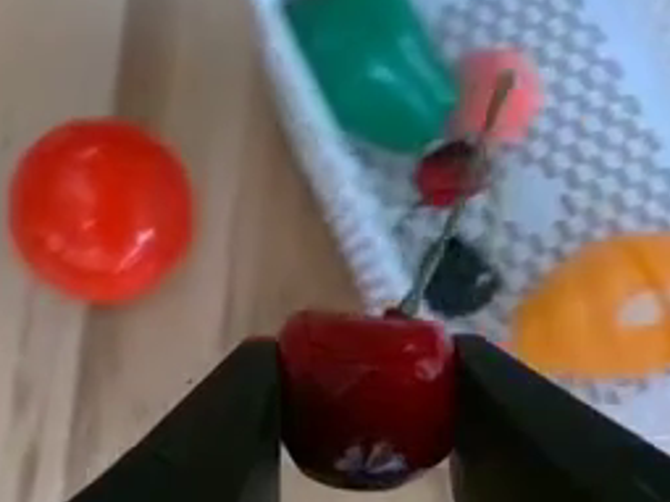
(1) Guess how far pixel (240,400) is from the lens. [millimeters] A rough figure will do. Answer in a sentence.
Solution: The camera sees pixel (240,400) at a depth of 85 millimetres.
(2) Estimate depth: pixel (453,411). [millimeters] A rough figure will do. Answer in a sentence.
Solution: The camera is separated from pixel (453,411) by 96 millimetres.
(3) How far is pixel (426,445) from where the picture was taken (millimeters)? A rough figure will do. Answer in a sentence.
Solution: Along the camera's viewing axis, pixel (426,445) is 97 millimetres out.
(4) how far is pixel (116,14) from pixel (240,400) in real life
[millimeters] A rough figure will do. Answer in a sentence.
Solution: The estimated distance from pixel (116,14) to pixel (240,400) is 226 millimetres.
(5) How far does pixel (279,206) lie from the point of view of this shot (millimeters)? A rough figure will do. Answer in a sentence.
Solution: Pixel (279,206) is at a depth of 281 millimetres.
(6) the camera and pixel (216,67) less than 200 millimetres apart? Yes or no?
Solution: no
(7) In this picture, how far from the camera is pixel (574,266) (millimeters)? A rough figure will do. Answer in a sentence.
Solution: Pixel (574,266) has a depth from the camera of 266 millimetres.
